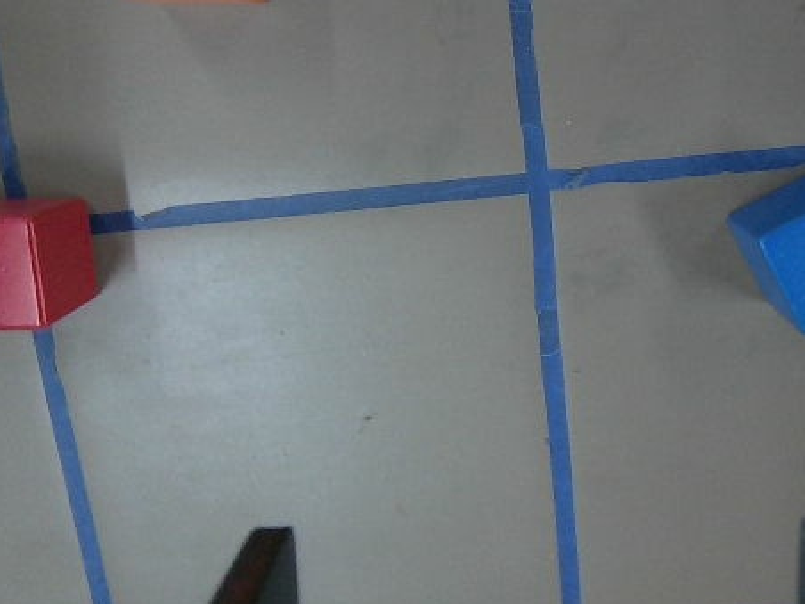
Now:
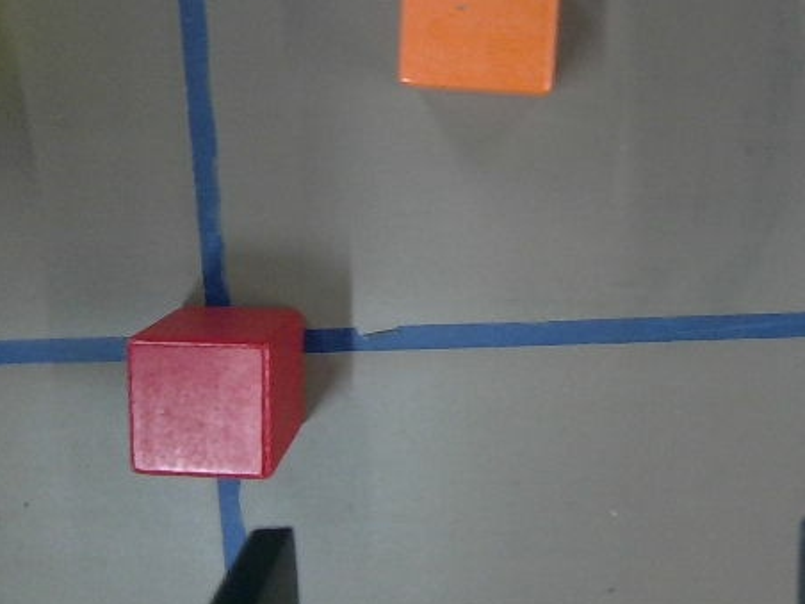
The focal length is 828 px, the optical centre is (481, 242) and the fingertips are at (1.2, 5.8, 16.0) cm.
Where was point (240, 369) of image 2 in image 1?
[14, 240]
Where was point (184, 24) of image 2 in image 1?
out of view
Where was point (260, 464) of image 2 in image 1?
[38, 316]
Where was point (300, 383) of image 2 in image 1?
[88, 258]
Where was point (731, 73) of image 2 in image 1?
out of view
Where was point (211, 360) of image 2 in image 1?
out of view
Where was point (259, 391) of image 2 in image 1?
[29, 256]
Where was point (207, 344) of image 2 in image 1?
out of view
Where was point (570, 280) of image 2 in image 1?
[305, 159]
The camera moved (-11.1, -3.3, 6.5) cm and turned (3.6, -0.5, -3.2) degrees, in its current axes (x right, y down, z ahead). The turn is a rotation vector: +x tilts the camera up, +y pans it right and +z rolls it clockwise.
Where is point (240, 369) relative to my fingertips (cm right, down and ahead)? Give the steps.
In image 1: (14, 240)
Lens distortion: small
Corrected for the turn = (14, 240) rotated by (-3.6, 0.5, 3.2) degrees = (22, 266)
Parallax in x = 22 − 240 = -218 px
Pixels from centre = 22 − 481 = -459 px
Depth = (focal length × move right − pixels from centre × move ahead) / parallax = (828 × (-11.1) − (-459) × 6.5) / (-218) = (-9190.8 − (-2983.5)) / (-218) = -6207.3 / (-218) = 28.5 cm
Right of the camera = (x − centre x) × depth / focal length = (240 − 481) × 28.5 / 828 = -8.3 cm
Down from the camera = (y − centre y) × depth / focal length = (369 − 242) × 28.5 / 828 = 4.4 cm
From the fingertips = (right, down, depth) − fingertips = (-8.3, 4.4, 28.5) − (1.2, 5.8, 16.0) = (-9.5, -1.4, 12.5) cm
If I closed now, would that point be between the fingertips? no
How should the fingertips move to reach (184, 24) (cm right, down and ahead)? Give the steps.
In image 1: out of view, so can't triangulate
Estimated depth ≈ 31.0 cm
Right of the camera = (x − centre x) × depth / focal length = (184 − 481) × 31.0 / 828 = -11.1 cm
Down from the camera = (y − centre y) × depth / focal length = (24 − 242) × 31.0 / 828 = -8.2 cm
From the fingertips = (right, down, depth) − fingertips = (-11.1, -8.2, 31.0) − (1.2, 5.8, 16.0) = (-12.3, -14.0, 15.0) cm
If I closed now, would that point be between the fingertips? no
